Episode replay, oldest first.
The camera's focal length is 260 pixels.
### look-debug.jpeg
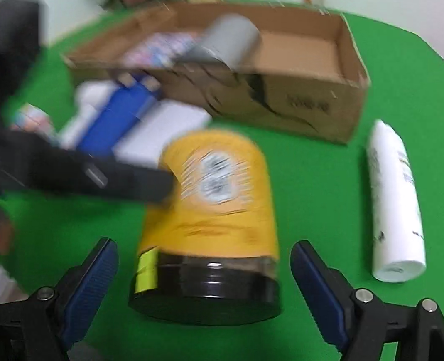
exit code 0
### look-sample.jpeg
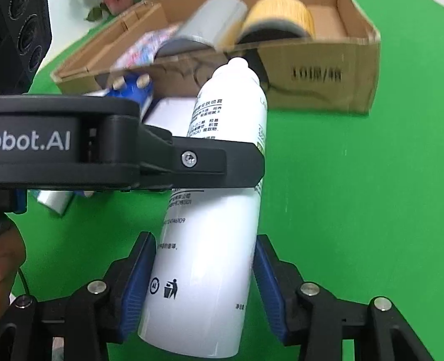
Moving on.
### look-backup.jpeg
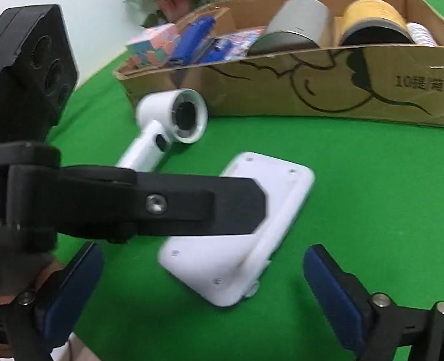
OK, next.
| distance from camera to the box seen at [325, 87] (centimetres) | 19.9 |
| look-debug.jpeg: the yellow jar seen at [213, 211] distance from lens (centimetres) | 11.1 |
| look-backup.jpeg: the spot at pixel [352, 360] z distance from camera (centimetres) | 9.7 |
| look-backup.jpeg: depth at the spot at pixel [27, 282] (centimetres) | 9.5 |
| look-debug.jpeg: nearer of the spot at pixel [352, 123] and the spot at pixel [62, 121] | spot at pixel [352, 123] |
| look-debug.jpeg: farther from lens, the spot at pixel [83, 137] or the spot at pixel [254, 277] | spot at pixel [83, 137] |
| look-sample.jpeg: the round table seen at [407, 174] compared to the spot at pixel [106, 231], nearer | round table seen at [407, 174] |
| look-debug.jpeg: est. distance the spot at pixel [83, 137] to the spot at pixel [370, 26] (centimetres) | 94.4 |
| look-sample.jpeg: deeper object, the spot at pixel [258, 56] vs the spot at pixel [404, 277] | spot at pixel [258, 56] |
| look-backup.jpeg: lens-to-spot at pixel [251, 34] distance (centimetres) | 35.1 |
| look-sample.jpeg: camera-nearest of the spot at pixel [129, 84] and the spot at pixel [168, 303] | spot at pixel [168, 303] |
